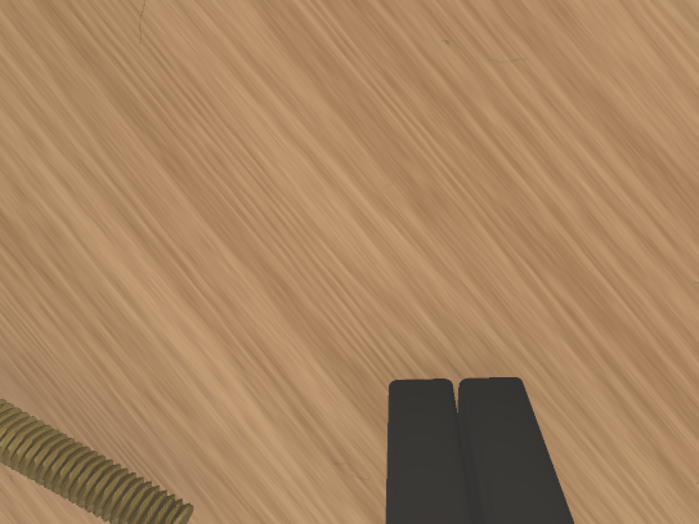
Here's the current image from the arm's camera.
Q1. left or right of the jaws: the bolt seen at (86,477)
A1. Left.

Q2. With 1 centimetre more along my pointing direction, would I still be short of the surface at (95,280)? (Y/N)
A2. Y.

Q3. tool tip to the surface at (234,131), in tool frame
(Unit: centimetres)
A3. Left 4.7 centimetres, up 4.9 centimetres, forward 3.5 centimetres.

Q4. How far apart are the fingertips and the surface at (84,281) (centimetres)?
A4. 8.8 centimetres.

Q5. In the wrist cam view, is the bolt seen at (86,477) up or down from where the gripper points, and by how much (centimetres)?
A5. Down 1.3 centimetres.

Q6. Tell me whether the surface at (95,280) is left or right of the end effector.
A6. Left.

